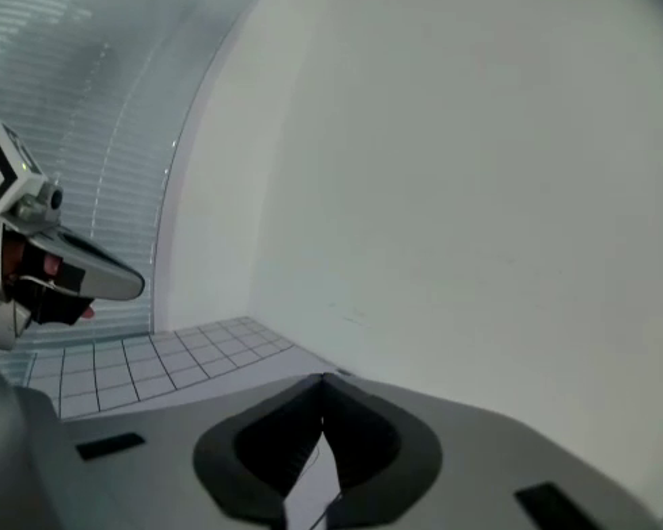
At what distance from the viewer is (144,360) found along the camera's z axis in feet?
0.967

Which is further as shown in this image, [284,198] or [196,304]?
[284,198]

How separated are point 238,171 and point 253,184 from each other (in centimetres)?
6.4

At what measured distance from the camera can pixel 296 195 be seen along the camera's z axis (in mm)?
565

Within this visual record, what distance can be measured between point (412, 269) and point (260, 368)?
0.384 meters

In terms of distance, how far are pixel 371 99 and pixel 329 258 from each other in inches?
17.29

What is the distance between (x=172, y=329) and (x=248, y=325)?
8.74 inches

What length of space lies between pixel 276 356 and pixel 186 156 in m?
0.543

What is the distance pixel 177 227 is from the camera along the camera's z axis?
0.425 metres

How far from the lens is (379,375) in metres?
0.415

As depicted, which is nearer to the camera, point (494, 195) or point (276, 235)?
point (494, 195)

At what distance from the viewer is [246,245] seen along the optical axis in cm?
61.3

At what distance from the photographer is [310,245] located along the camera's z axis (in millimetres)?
531

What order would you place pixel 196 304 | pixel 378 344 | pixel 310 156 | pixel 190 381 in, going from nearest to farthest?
pixel 190 381 < pixel 378 344 < pixel 196 304 < pixel 310 156

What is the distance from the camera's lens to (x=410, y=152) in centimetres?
40.7

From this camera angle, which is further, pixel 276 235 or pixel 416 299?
pixel 276 235

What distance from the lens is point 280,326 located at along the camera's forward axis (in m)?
0.571

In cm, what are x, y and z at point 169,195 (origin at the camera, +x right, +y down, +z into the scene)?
(-37.8, -17.0, 39.3)

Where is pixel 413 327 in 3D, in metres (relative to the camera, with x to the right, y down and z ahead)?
(0.167, 0.127, 0.389)

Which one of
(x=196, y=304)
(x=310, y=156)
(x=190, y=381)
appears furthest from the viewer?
(x=310, y=156)

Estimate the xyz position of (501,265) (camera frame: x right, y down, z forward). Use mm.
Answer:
(308, -3, 312)

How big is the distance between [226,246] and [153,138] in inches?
13.41

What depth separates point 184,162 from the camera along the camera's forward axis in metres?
0.405
